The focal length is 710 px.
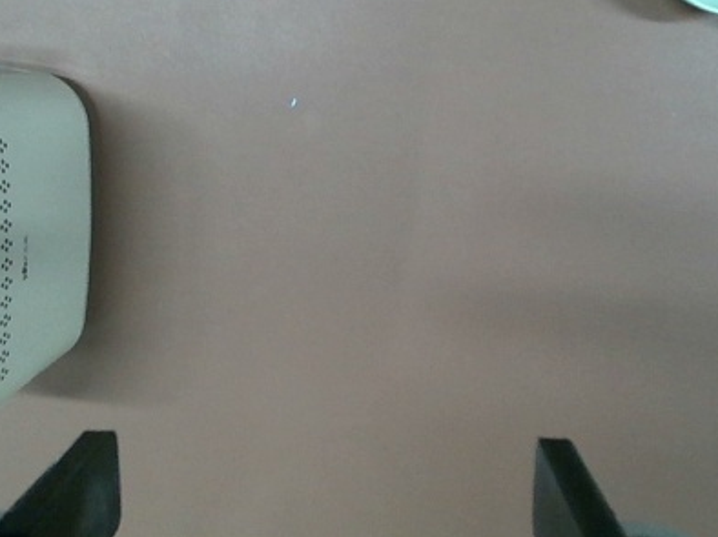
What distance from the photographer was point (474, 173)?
1.893 ft

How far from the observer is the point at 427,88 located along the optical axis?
1.845ft

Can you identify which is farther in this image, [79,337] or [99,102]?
[79,337]

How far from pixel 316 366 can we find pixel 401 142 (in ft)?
0.69

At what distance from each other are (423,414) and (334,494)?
4.46 inches

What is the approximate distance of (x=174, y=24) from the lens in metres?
0.56

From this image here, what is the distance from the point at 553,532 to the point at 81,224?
0.52m

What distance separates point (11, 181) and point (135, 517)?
14.20 inches

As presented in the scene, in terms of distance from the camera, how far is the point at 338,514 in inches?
26.19

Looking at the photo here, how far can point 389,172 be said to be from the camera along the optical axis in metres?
0.58

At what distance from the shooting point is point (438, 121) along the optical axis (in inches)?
22.38

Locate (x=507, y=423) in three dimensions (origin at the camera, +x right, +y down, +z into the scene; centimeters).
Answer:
(13.0, 13.5, 63.0)

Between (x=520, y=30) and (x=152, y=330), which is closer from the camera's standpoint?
(x=520, y=30)

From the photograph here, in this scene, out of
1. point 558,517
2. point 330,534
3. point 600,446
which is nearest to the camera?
point 558,517

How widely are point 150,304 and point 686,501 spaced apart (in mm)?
504

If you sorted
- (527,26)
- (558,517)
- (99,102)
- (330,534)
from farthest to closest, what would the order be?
1. (330,534)
2. (99,102)
3. (527,26)
4. (558,517)

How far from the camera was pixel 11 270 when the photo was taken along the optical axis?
0.49 metres

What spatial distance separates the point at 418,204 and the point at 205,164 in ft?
0.60

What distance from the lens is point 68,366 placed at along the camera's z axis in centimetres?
64.8

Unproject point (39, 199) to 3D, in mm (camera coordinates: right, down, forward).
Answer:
(-229, -50, 505)

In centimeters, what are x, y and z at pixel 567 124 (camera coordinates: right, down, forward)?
(16.9, -11.7, 56.1)

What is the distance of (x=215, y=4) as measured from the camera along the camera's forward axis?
0.56m
